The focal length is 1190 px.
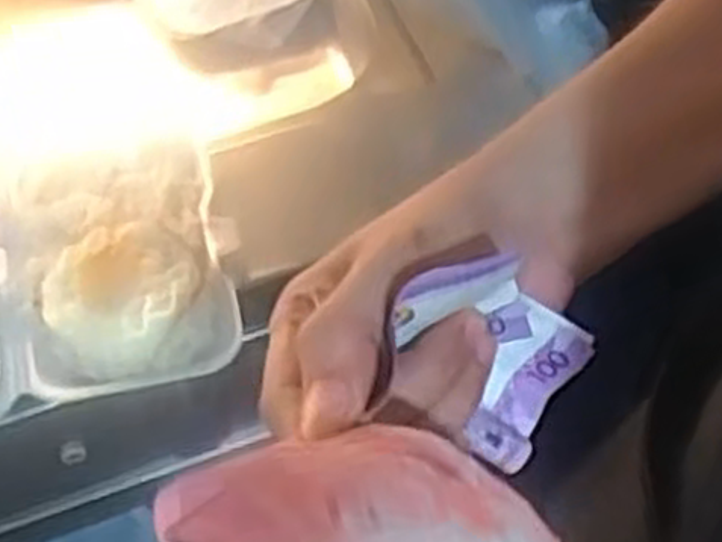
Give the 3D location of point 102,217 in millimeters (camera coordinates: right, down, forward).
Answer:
(-137, -28, 659)

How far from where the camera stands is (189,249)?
64.9cm

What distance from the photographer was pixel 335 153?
0.751m

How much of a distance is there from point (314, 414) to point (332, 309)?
0.098 ft

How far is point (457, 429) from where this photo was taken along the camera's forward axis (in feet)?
1.194

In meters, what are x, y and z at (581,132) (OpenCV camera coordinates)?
(0.073, -0.045, 0.385)

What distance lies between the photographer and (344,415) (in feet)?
1.056

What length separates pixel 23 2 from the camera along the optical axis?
3.067 feet

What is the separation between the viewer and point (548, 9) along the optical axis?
81.1cm

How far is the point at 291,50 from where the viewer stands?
88.9 cm

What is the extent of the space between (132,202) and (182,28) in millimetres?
216

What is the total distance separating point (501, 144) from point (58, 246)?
0.345 m

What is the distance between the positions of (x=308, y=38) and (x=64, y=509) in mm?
373

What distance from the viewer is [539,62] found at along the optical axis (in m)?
0.829

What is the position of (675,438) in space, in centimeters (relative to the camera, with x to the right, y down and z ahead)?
(12.2, 6.5, 44.8)

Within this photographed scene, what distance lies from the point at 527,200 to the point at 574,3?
48.4cm

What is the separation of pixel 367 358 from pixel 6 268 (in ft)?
1.193

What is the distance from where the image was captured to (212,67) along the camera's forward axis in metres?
0.885
